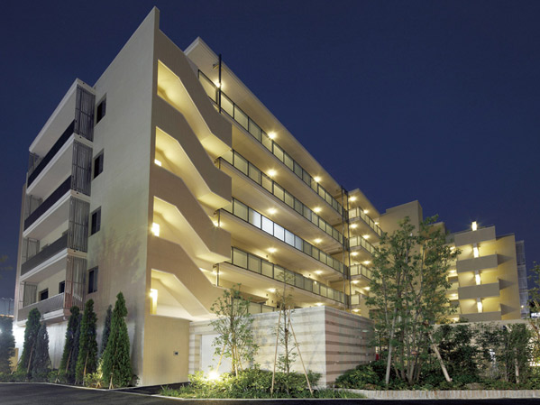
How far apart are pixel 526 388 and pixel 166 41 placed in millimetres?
20148

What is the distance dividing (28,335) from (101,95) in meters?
13.3

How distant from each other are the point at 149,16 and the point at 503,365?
20.6 m

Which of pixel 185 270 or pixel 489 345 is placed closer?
pixel 489 345

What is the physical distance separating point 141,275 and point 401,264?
10.2 meters

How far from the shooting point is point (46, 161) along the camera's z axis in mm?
29811

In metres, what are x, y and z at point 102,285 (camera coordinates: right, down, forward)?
(-7.77, 3.84, 21.45)

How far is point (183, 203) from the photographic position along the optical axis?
2166cm

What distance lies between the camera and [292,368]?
50.3 ft

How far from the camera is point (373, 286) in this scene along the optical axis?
672 inches

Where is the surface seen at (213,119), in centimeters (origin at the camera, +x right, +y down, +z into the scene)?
(-308, -450, 2508)

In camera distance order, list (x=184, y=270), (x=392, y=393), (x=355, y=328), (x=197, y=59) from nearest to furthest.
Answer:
(x=392, y=393) < (x=355, y=328) < (x=184, y=270) < (x=197, y=59)

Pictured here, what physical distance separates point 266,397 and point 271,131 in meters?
22.6

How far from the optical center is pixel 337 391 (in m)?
14.1

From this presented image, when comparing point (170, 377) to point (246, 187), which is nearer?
point (170, 377)

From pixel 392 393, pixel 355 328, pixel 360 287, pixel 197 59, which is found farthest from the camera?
pixel 360 287

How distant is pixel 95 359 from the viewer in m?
19.2

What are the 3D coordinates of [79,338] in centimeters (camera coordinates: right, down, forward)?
(-821, 587, 1996)

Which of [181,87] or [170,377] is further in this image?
[181,87]

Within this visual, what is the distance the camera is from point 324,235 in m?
38.2

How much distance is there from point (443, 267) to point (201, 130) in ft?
46.3

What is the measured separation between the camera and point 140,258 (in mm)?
19224

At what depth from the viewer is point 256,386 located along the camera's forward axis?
14.4 metres
